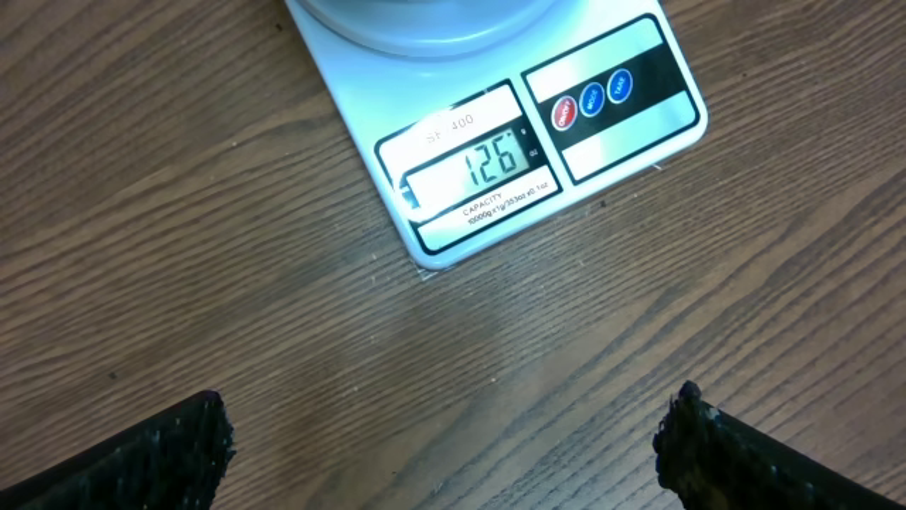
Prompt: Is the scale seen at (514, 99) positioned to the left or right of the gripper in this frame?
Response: Right.

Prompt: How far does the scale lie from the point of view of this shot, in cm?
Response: About 20.5 cm.

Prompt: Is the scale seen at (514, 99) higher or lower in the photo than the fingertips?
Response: Higher.

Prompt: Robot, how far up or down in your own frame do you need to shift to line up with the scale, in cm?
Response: Up 4.5 cm.

